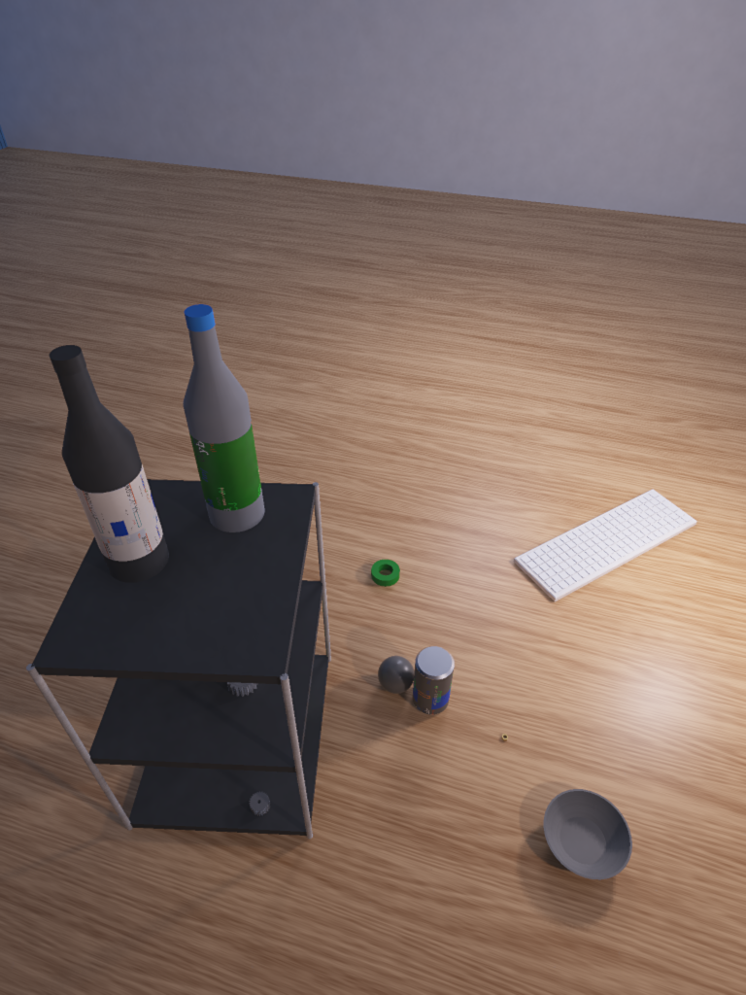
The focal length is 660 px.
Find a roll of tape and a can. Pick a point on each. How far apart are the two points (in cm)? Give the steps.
Roll of tape: at (385, 578), depth ≈ 138.4 cm
Can: at (432, 679), depth ≈ 109.6 cm
Offset in the image plane ≈ 15.1 cm
Depth offset = 138.4 - 109.6 = 28.8 cm
Total distance = sqrt(offset in the image plane^2 + depth offset^2) = sqrt(15.1^2 + 28.8^2) = 32.5 cm
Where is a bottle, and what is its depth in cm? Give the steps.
Location: (220, 430)
Edge pixels: (187, 424), (248, 412)
Size in pixels = sqrt((248 - 187)^2 + (424 - 412)^2) = 62 px
Actual size ≈ 7.2 cm
Depth = focal length * actual size / size in pixels = 660 * 7.2 / 62 = 76.6 cm
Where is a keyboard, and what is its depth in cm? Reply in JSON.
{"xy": [603, 544], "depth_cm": 145.9}
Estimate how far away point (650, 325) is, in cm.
223.1
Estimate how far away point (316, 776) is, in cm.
109.2
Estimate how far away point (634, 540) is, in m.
1.468
